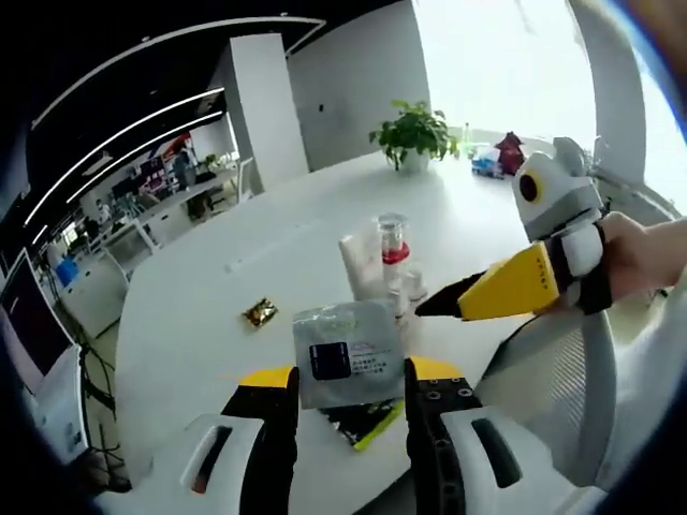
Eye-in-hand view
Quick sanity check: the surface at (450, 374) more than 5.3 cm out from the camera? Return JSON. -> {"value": true}
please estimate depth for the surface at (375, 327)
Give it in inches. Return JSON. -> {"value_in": 4.4}
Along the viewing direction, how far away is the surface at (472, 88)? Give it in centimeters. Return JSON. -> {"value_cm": 154.7}
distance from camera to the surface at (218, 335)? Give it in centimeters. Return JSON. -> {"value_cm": 37.3}
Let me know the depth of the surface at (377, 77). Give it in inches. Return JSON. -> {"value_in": 83.7}
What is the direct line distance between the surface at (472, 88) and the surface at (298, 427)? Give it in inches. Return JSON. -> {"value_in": 105.1}
